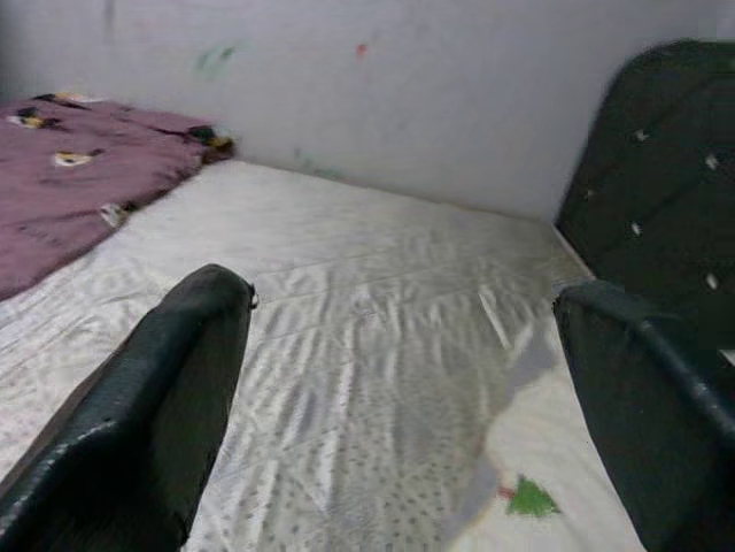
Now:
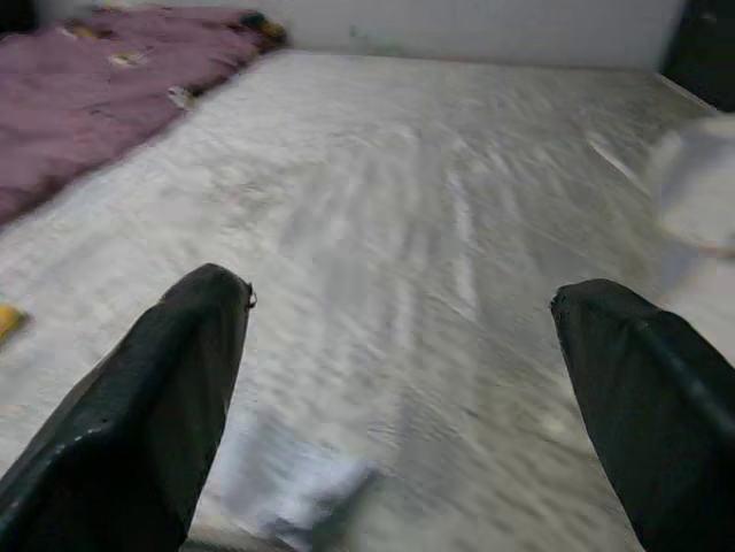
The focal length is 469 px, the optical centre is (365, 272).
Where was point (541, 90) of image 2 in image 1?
[452, 234]
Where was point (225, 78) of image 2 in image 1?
[163, 192]
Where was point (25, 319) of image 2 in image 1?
out of view
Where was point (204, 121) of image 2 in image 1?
[131, 244]
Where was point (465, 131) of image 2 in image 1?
[373, 278]
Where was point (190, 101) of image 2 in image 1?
[122, 220]
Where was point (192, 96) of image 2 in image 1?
[125, 212]
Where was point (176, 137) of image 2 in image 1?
[98, 262]
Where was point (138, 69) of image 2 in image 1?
[79, 176]
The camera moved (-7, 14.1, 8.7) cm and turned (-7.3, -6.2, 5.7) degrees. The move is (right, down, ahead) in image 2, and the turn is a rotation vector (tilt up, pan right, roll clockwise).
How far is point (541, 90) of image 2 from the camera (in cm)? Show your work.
Same point in image 1: (452, 234)
Lens distortion: small
Without the rotation = (452, 234) rotated by (7.3, 6.2, -5.7) degrees = (501, 160)
Shift in y = 160 - 90 = 70 px
Pixels from centre = 160 - 272 = -112 px
Depth = (focal length * move down - pixels from centre * move ahead) / shift = (469 * 14.1 - (-112) * 8.7) / 70 = (6612.9 - (-974.4)) / 70 = 7587.3 / 70 = 108.4 cm
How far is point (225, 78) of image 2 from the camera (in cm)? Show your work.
Same point in image 1: (163, 192)
Lens distortion: small
Without the rotation = (163, 192) rotated by (7.3, 6.2, -5.7) degrees = (206, 151)
Shift in y = 151 - 78 = 73 px
Pixels from centre = 151 - 272 = -121 px
Depth = (focal length * move down - pixels from centre * move ahead) / shift = (469 * 14.1 - (-121) * 8.7) / 73 = (6612.9 - (-1052.7)) / 73 = 7665.6 / 73 = 105.0 cm
